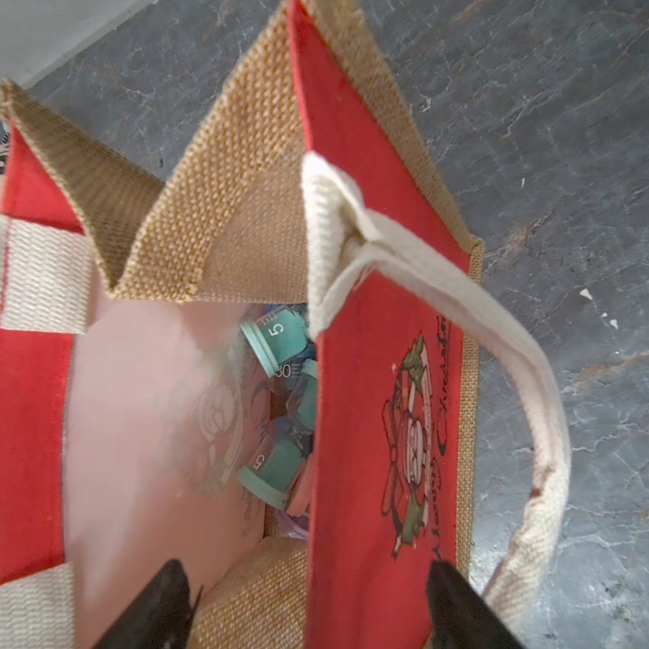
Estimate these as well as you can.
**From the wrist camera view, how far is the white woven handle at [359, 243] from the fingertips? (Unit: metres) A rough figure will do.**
about 0.07 m

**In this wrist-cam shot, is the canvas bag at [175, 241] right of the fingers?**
no

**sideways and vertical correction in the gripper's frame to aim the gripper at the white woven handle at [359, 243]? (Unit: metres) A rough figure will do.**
right 0.01 m / up 0.07 m

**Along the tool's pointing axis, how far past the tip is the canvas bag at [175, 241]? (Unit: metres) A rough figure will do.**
about 0.06 m

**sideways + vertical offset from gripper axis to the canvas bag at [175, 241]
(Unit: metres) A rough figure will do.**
left 0.04 m / up 0.06 m

